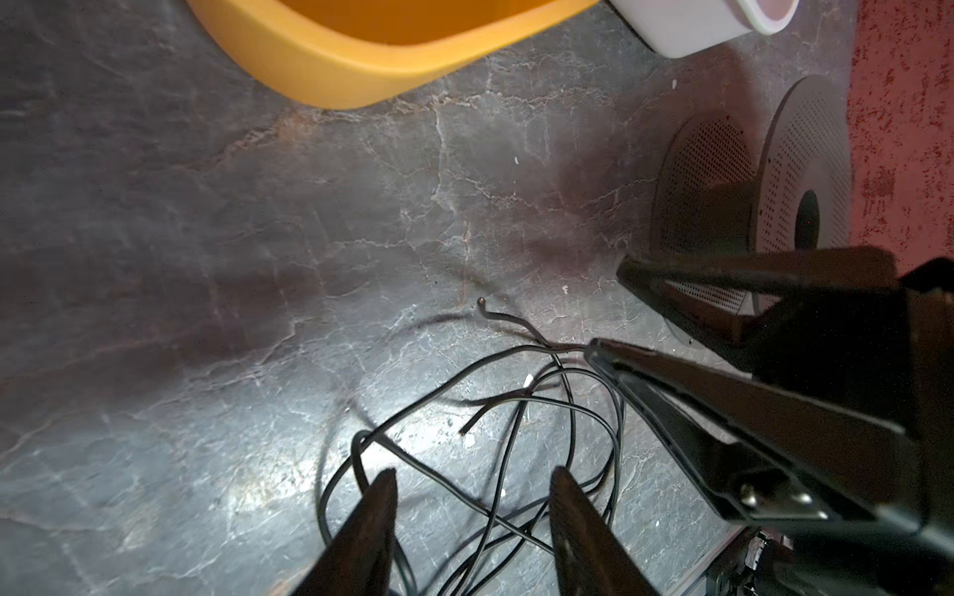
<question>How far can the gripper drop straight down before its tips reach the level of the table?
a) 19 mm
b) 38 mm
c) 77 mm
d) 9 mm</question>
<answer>c) 77 mm</answer>
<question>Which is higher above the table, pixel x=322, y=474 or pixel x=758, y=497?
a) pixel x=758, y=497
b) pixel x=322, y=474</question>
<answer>a) pixel x=758, y=497</answer>
